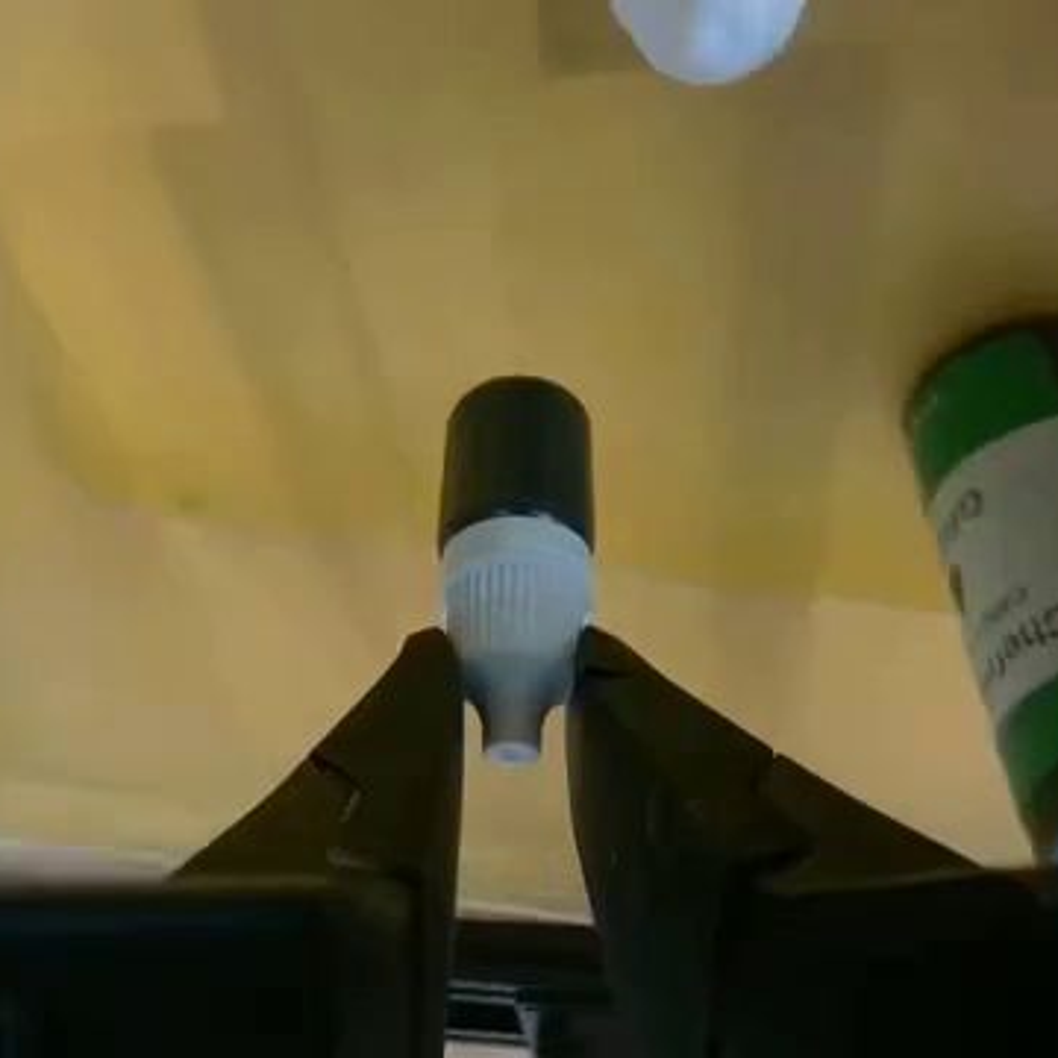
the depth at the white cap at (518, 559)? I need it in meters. 0.10
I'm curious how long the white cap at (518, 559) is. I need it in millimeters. 26
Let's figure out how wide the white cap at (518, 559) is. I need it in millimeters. 13
